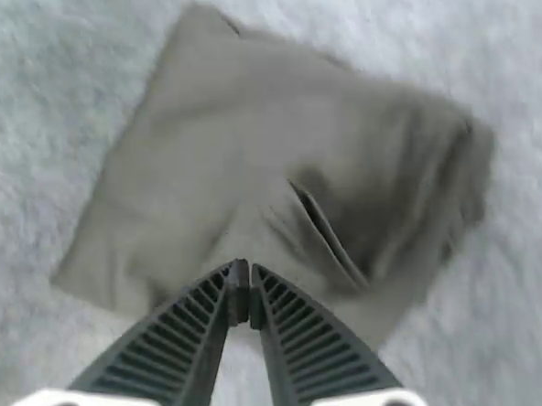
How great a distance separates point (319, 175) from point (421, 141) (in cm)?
5.7

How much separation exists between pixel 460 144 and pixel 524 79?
0.06 m

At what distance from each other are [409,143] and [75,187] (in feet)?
0.58

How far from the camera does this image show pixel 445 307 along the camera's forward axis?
21.9 cm

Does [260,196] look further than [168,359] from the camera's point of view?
Yes

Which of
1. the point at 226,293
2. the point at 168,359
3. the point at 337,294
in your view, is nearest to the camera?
the point at 168,359

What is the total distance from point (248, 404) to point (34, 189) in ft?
0.52

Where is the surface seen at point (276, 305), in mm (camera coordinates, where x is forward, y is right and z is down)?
(112, 1, 28)

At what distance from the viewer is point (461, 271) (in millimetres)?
220

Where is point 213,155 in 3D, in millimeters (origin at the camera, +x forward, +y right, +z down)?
(214, -30, -24)

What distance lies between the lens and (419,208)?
214 mm

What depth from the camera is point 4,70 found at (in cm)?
22.4

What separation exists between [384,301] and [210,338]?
13.2 centimetres

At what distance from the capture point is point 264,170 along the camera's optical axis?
0.699 ft

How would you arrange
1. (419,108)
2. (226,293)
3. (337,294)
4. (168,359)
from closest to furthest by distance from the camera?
(168,359) < (226,293) < (337,294) < (419,108)

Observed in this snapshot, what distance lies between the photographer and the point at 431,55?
229 mm

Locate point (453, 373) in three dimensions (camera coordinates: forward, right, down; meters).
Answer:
(0.216, 0.096, 0.090)

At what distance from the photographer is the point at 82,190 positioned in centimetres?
22.1

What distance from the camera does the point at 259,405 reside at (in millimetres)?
213

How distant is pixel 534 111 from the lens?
0.23 metres

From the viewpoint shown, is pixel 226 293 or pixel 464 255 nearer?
pixel 226 293

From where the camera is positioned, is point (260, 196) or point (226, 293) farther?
point (260, 196)

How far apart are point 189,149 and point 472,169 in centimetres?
15.3
